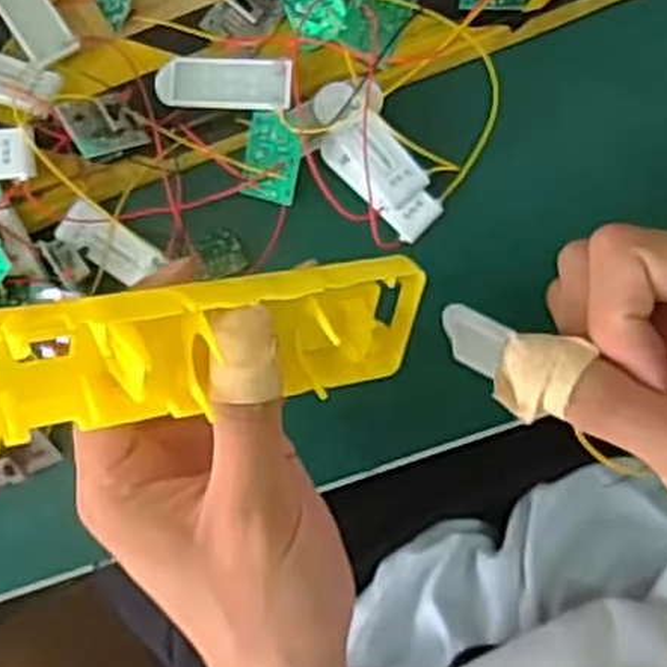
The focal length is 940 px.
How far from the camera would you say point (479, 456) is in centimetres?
57.6

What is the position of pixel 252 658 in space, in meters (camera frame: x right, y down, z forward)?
(-0.024, 0.093, 0.288)

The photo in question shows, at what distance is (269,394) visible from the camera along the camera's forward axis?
274 millimetres

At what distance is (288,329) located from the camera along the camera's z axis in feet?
0.958

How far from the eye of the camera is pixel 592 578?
51.1 cm

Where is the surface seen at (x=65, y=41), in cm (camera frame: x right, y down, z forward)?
(-11.3, -12.4, 38.3)

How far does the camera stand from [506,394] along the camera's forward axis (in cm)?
28.3

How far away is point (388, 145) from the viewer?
1.269ft

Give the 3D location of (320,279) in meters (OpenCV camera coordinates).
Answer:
(-0.004, -0.017, 0.280)

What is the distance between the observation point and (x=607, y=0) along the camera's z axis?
15.12 inches

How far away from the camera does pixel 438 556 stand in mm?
556

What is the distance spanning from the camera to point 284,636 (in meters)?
0.285
